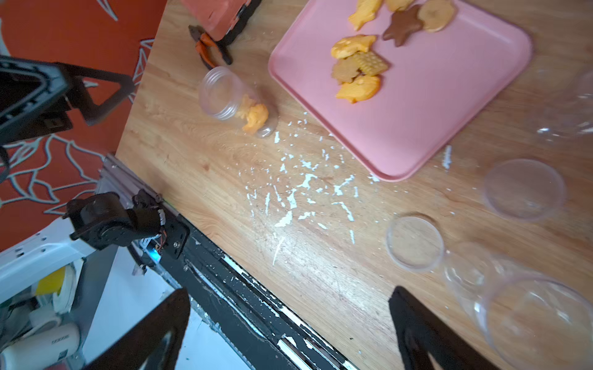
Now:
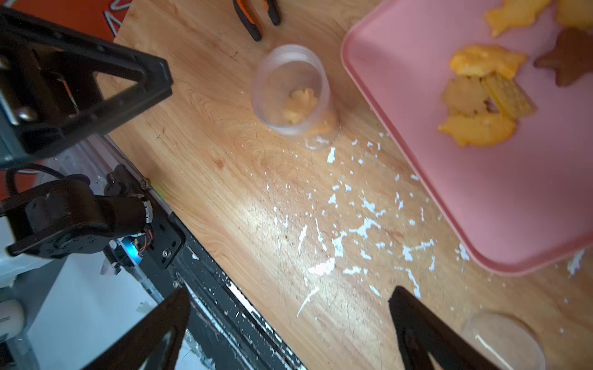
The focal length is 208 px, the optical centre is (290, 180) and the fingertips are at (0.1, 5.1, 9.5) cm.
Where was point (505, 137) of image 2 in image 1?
[375, 88]
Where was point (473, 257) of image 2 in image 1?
[381, 178]
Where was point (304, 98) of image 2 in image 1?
[243, 101]
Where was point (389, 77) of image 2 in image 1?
[301, 74]
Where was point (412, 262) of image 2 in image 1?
[342, 196]
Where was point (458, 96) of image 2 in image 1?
[341, 72]
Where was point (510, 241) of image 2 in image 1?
[399, 156]
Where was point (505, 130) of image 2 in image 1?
[372, 84]
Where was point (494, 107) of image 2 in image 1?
[364, 72]
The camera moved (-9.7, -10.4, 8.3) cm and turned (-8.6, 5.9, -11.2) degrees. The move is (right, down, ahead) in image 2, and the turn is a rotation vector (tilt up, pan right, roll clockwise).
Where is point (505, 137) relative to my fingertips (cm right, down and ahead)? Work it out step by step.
Same point in image 1: (375, 88)
Lens distortion: small
Without the rotation = (375, 88) rotated by (8.6, -5.9, 11.2) degrees = (376, 70)
Parallax in x = 376 - 505 = -129 px
Pixels from centre = 376 - 290 = 86 px
Depth = (focal length × move right - pixels from centre × move ahead) / parallax = (208 × (-9.7) - 86 × 8.3) / (-129) = (-2017.6 - 713.8) / (-129) = -2731.4 / (-129) = 21.2 cm
Right of the camera ≈ 22.0 cm
Down from the camera ≈ -4.1 cm
From the fingertips = (right, down, depth) - fingertips = (22.0, -4.1, 21.2) - (0.1, 5.1, 9.5) = (21.9, -9.2, 11.7) cm
Is that point where the fingertips would close? no
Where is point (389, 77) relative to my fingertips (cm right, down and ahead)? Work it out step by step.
Same point in image 1: (301, 74)
Lens distortion: small
Without the rotation = (301, 74) rotated by (8.6, -5.9, 11.2) degrees = (305, 35)
Parallax in x = 305 - 389 = -84 px
Pixels from centre = 305 - 290 = 15 px
Depth = (focal length × move right - pixels from centre × move ahead) / parallax = (208 × (-9.7) - 15 × 8.3) / (-84) = (-2017.6 - 124.5) / (-84) = -2142.1 / (-84) = 25.5 cm
Right of the camera ≈ 12.3 cm
Down from the camera ≈ -11.8 cm
From the fingertips = (right, down, depth) - fingertips = (12.3, -11.8, 25.5) - (0.1, 5.1, 9.5) = (12.2, -16.9, 16.0) cm
Is that point where the fingertips would close? no
